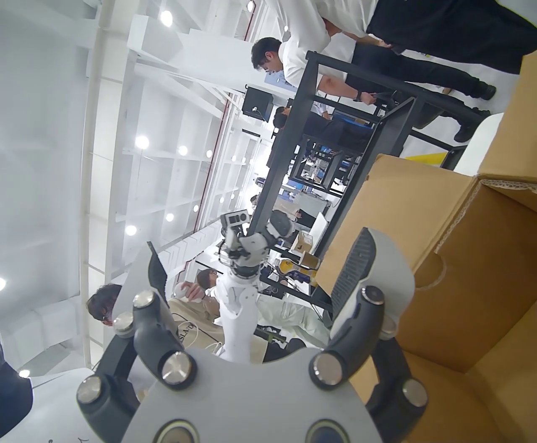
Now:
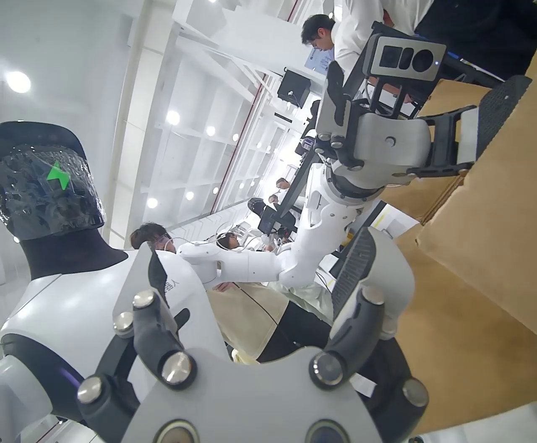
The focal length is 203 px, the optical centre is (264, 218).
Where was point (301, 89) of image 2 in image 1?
[264, 104]
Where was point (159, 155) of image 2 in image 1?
[131, 183]
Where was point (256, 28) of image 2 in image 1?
[215, 46]
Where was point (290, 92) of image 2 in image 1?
[254, 108]
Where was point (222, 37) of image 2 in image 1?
[180, 60]
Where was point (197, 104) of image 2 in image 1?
[166, 126]
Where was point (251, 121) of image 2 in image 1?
[222, 136]
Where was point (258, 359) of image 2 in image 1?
hidden
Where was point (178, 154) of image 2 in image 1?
[152, 179]
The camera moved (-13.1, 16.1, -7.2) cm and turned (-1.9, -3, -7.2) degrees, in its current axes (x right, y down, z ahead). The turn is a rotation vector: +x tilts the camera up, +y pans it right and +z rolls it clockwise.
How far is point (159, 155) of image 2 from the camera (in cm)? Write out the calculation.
In image 1: (131, 183)
Lens distortion: small
Without the rotation = (131, 183) rotated by (1.9, 3, 7.2) degrees = (150, 162)
Shift in x = 150 - 159 = -9 px, too small to triangulate
Estimated depth ≈ 411.8 cm
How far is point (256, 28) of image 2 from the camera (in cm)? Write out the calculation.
In image 1: (215, 46)
Lens distortion: too large to triangulate
Estimated depth ≈ 295.2 cm
